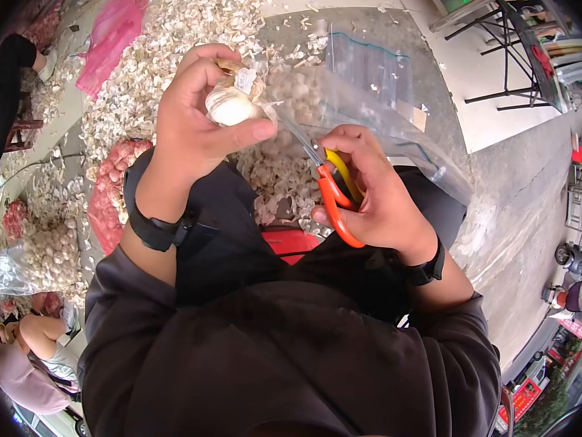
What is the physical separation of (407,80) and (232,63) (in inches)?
34.82

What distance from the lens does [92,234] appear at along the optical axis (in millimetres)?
685

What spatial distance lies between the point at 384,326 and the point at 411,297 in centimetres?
11.1

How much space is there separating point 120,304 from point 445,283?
0.41m

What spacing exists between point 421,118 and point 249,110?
872 millimetres

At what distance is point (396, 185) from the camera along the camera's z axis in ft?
0.63

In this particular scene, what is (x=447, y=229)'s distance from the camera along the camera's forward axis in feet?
0.95

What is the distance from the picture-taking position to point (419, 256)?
0.719 ft

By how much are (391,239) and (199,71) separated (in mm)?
229

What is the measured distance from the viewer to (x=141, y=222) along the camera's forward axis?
0.19m

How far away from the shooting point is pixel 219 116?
0.14m

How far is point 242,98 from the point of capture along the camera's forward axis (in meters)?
0.14

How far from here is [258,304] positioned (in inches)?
10.34

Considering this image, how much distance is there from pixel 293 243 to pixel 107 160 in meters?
0.74

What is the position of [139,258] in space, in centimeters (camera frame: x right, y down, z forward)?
(-16.7, 4.5, 20.4)

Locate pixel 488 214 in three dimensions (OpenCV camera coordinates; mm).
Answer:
(1117, -21, 894)

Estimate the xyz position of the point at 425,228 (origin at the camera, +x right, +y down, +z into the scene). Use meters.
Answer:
(0.149, 0.012, 0.216)

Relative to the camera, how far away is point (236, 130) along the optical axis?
14.9 cm
